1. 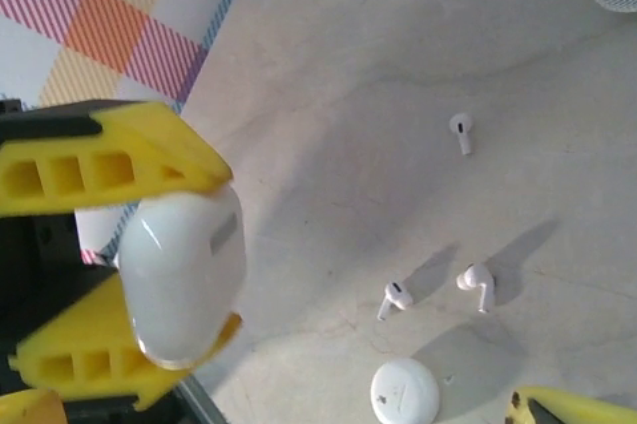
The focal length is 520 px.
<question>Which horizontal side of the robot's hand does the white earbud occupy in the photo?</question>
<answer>right</answer>
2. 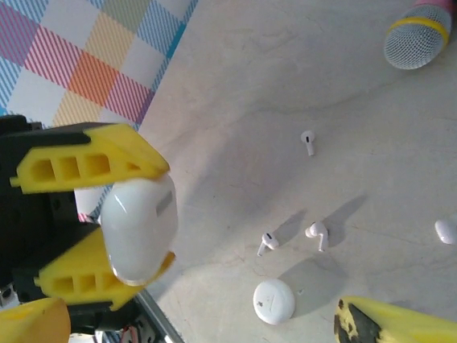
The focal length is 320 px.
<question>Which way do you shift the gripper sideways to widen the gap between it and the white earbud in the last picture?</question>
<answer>left</answer>
